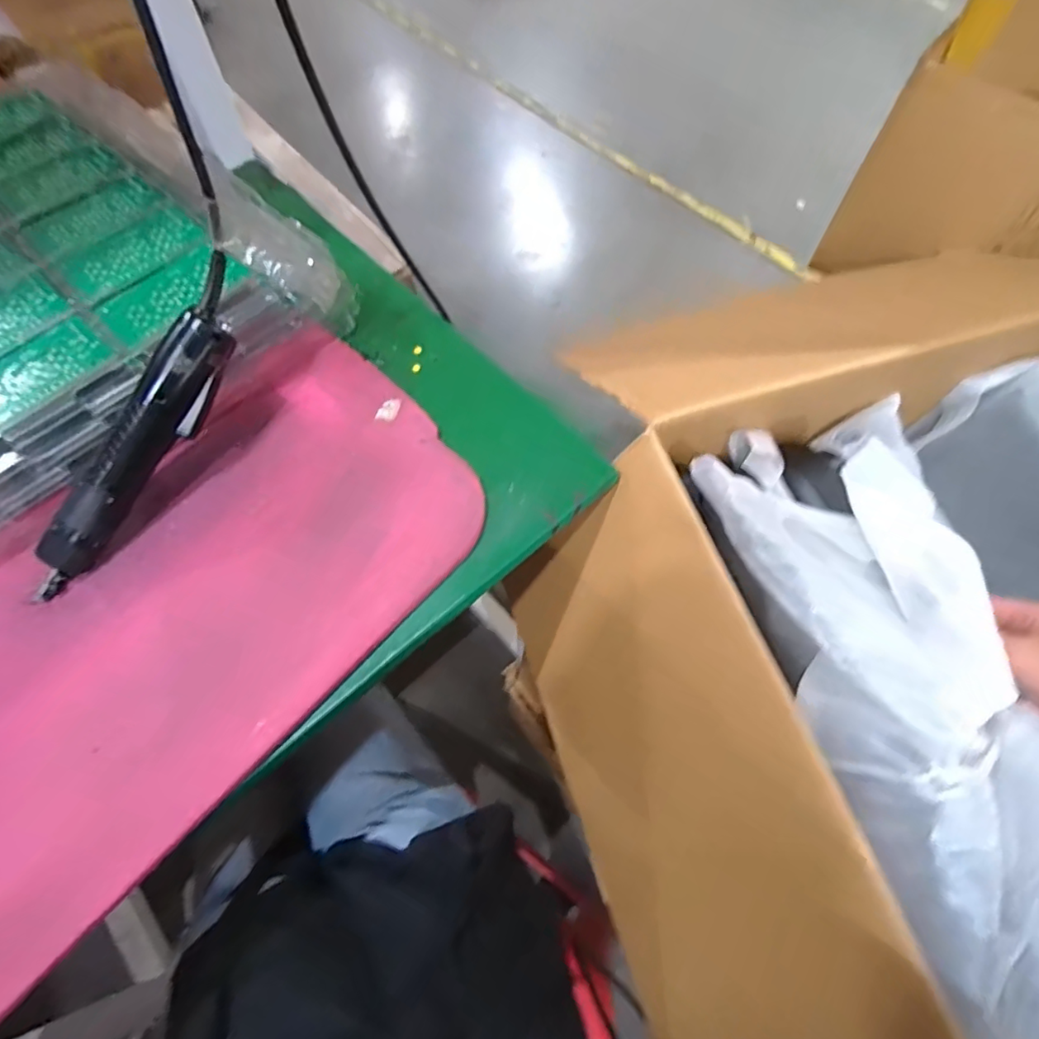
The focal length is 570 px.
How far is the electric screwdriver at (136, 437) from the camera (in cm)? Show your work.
Opposite edges: (219, 321), (46, 602)
Real size across the line of sight: about 23.0 cm
Size in the image = sqrt((219 - 46)^2 + (602 - 321)^2) = 330 px
Distance = focal length * real size / size in the image = 570 * 23.0 / 330 = 39.7 cm
